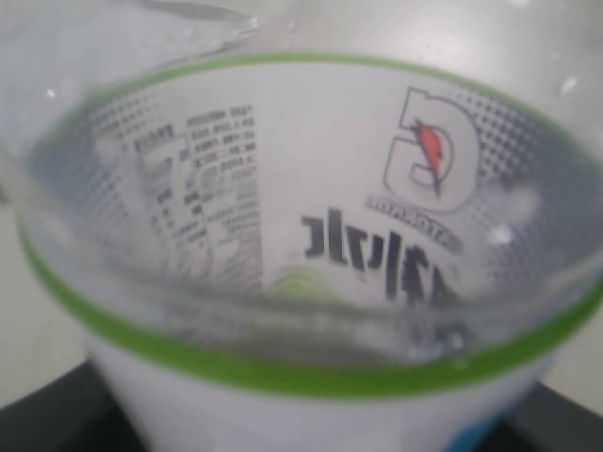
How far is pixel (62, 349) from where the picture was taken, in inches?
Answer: 7.5 in
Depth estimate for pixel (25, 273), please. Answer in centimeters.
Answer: 21.9 cm
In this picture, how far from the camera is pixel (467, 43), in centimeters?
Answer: 38.8 cm
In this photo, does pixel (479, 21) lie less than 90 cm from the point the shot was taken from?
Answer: Yes
